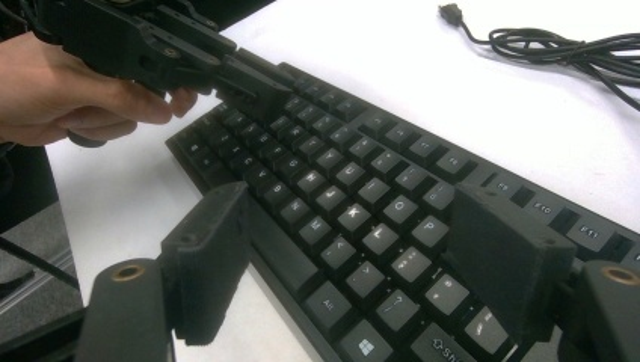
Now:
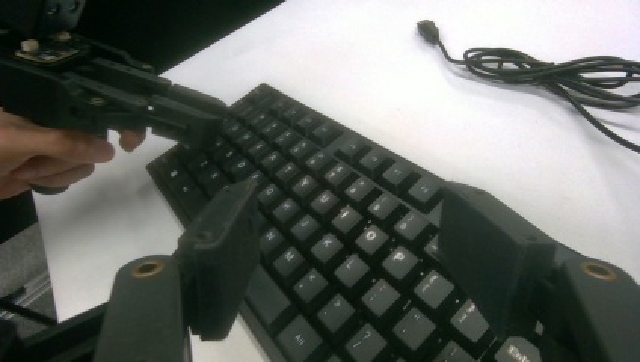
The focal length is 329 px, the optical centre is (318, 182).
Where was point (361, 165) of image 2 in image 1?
[387, 138]
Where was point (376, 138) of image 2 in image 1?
[401, 113]
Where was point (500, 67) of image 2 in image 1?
[527, 46]
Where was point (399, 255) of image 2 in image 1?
[429, 224]
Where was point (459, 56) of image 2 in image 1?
[484, 36]
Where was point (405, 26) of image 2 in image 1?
[427, 9]
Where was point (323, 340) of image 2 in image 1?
[353, 305]
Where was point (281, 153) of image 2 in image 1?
[304, 127]
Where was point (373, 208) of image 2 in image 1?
[401, 180]
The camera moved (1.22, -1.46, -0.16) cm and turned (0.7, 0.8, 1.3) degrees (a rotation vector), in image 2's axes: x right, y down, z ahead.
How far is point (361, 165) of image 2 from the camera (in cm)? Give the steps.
Match in image 1: (387, 138)
Lens distortion: small
Without the rotation = (387, 138) rotated by (-0.7, -0.8, -1.3) degrees = (381, 141)
Parallax in y = 141 − 165 = -24 px
Pixels from centre = 141 − 182 = -41 px
Depth = (focal length × move down − pixels from centre × move ahead) ÷ parallax = (329 × (-1.46) − (-41) × (-0.16)) ÷ (-24) = (-480.34 − 6.56) ÷ (-24) = -486.9 ÷ (-24) = 20.3 cm
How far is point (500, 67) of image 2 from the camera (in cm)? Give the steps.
Match in image 1: (527, 46)
Lens distortion: small
Without the rotation = (527, 46) rotated by (-0.7, -0.8, -1.3) degrees = (517, 47)
Parallax in y = 47 − 67 = -20 px
Pixels from centre = 47 − 182 = -135 px
Depth = (focal length × move down − pixels from centre × move ahead) ÷ parallax = (329 × (-1.46) − (-135) × (-0.16)) ÷ (-20) = (-480.34 − 21.6) ÷ (-20) = -501.94 ÷ (-20) = 25.1 cm
